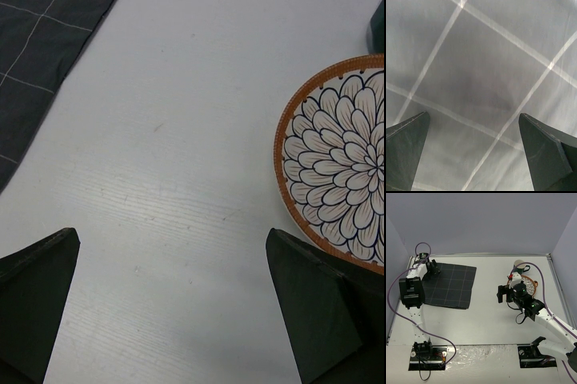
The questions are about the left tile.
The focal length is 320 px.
the flower-patterned plate at (365, 160) depth (from camera): 30 cm
the flower-patterned plate at (365, 160) left/right of gripper: Right
